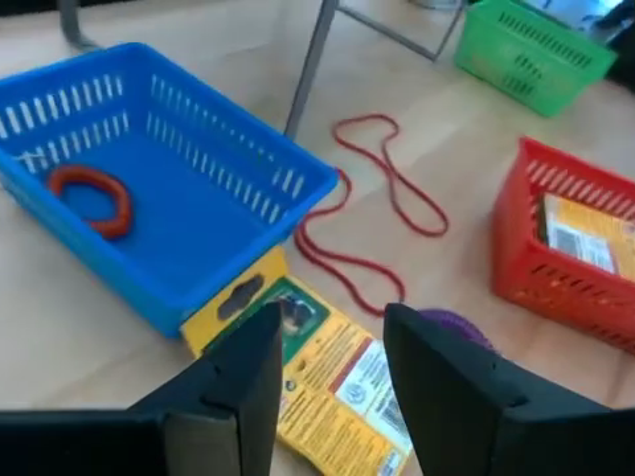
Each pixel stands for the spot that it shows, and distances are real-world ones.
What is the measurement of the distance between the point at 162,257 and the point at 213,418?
18.9 centimetres

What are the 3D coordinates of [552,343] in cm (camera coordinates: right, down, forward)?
(14.1, 6.3, 26.2)

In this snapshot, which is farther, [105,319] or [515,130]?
[515,130]

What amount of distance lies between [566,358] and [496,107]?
285mm

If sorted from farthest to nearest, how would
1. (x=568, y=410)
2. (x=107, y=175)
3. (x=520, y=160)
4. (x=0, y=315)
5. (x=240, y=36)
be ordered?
(x=240, y=36) → (x=520, y=160) → (x=107, y=175) → (x=0, y=315) → (x=568, y=410)

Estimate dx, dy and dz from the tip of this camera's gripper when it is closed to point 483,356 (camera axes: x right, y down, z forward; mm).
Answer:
(24, 1, -34)

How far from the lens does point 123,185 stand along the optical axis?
0.781 ft

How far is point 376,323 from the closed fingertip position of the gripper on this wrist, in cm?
13.4

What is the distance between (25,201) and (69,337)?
2.85 inches

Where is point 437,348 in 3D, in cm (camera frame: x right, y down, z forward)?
(2.2, 2.0, 7.9)

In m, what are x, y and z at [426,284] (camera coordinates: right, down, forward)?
(0.066, 0.029, 0.266)

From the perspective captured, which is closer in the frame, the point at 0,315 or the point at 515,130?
the point at 0,315

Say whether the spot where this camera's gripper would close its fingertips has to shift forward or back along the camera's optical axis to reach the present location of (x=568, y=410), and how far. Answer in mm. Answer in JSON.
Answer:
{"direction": "back", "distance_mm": 52}

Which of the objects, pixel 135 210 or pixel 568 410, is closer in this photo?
pixel 568 410

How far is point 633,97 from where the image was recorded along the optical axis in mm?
570

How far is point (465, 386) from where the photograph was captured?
0.067m

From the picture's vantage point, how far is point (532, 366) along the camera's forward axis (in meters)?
0.247

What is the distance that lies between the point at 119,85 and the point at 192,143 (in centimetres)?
5.4

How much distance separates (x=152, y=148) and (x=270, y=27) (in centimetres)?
23.6

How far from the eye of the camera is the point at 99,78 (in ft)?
0.774

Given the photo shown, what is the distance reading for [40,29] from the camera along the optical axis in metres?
0.330

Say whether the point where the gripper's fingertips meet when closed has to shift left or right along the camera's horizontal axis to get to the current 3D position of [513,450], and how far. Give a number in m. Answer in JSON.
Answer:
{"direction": "right", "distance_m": 0.021}

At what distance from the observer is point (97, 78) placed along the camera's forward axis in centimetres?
23.4

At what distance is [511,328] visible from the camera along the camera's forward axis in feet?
0.856

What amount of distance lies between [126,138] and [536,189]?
0.929 feet

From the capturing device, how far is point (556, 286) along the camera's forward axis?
0.815ft

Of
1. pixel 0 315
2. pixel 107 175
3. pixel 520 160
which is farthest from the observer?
pixel 520 160
